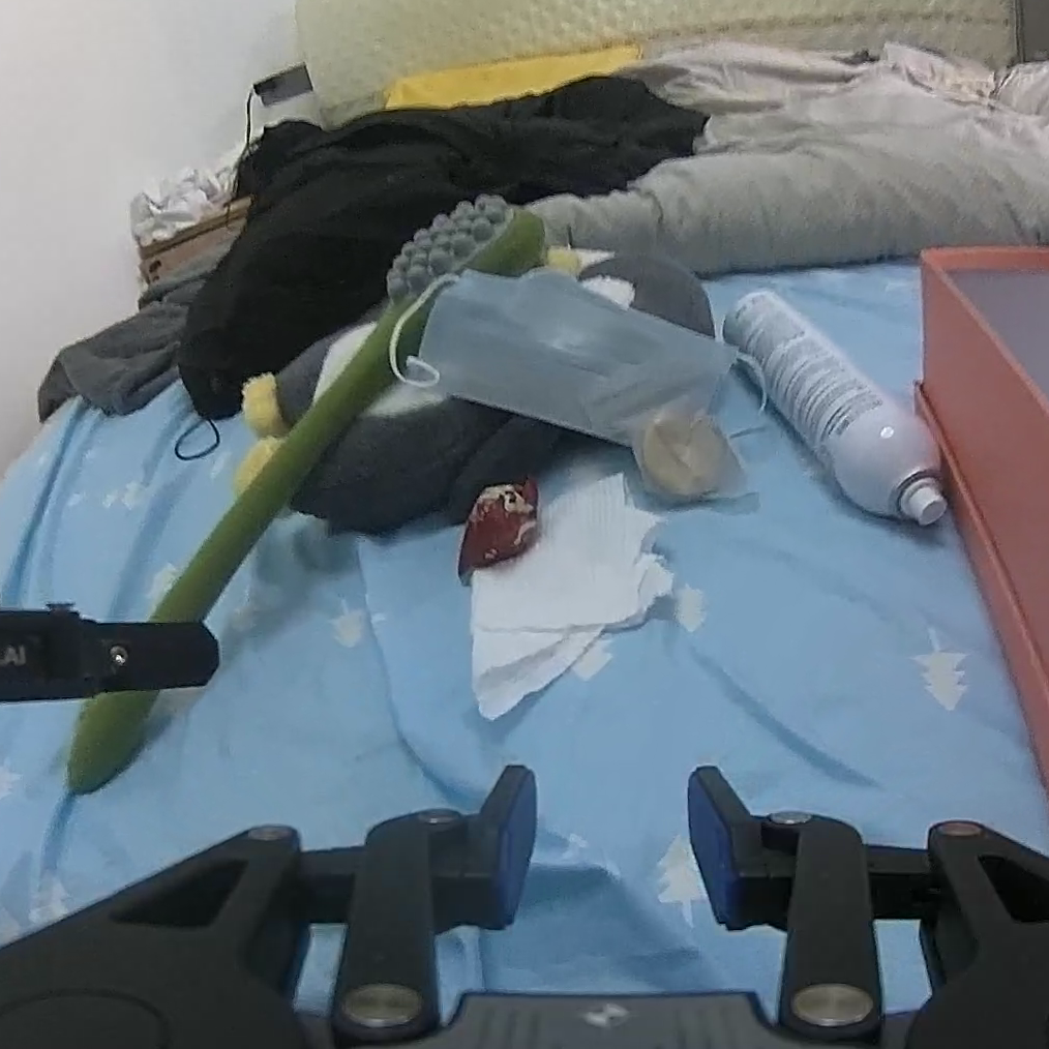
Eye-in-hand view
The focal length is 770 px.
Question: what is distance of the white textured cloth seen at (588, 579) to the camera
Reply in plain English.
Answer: Measured from the camera, the white textured cloth seen at (588, 579) is 39.4 cm away.

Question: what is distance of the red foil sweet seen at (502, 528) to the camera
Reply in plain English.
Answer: Measured from the camera, the red foil sweet seen at (502, 528) is 40.6 cm away.

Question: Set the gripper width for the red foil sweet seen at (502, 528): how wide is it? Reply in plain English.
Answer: Edge to edge, the red foil sweet seen at (502, 528) spans 3.9 cm.

